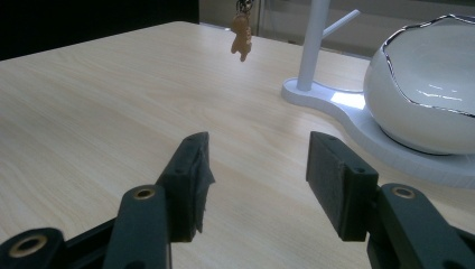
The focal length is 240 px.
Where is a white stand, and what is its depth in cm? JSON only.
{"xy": [447, 170], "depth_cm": 20.5}
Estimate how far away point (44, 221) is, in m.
0.176
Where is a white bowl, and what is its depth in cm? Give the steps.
Location: (419, 79)
Endpoints: (419, 25), (419, 150)
Apparent size = 150 - 25 = 125 px
True size ≈ 12.3 cm
Depth = focal length · true size / apparent size = 240 · 12.3 / 125 = 23.6 cm
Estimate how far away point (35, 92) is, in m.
0.320
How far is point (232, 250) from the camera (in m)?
0.163
